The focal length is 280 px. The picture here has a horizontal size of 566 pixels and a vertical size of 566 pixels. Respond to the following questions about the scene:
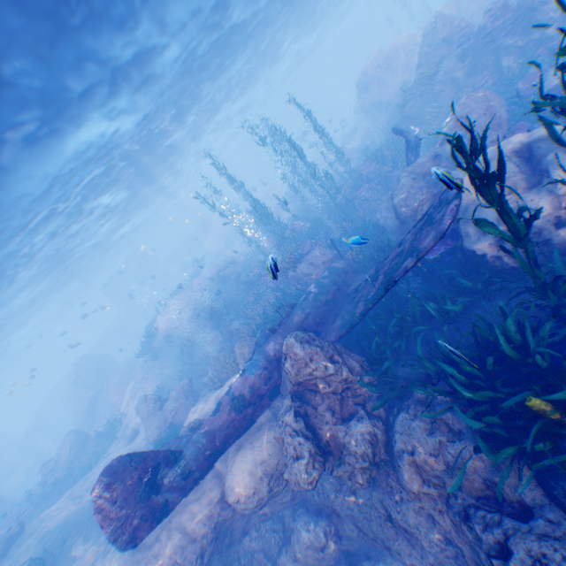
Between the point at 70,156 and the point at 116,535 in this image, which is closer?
the point at 116,535

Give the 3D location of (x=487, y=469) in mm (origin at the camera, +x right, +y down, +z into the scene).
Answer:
(3318, 3017, 4586)

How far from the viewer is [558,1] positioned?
8.08 feet

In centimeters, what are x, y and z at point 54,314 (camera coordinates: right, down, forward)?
(-3511, 482, 4347)

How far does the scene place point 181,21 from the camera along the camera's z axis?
1323cm

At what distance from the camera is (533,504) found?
400 centimetres

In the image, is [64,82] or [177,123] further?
[177,123]

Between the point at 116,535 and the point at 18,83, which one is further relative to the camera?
the point at 18,83

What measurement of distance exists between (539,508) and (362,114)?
1219 inches

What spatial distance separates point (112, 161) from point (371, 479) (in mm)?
22072

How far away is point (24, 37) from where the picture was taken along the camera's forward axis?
8.05 meters

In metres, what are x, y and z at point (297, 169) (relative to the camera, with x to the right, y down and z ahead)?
(1.07, -8.35, 20.80)

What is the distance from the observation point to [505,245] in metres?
6.38

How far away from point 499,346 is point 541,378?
700 millimetres

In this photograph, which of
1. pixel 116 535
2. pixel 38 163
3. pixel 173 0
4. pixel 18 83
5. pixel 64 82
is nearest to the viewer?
pixel 116 535

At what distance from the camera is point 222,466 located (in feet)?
27.1

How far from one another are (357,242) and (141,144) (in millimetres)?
20996

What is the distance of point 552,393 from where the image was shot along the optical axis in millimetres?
3887

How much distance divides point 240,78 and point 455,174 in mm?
26956

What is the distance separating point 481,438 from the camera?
4648 millimetres

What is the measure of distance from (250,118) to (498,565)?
56442 mm

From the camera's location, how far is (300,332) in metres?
7.69

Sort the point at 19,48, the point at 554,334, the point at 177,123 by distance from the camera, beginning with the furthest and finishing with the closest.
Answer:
the point at 177,123
the point at 19,48
the point at 554,334
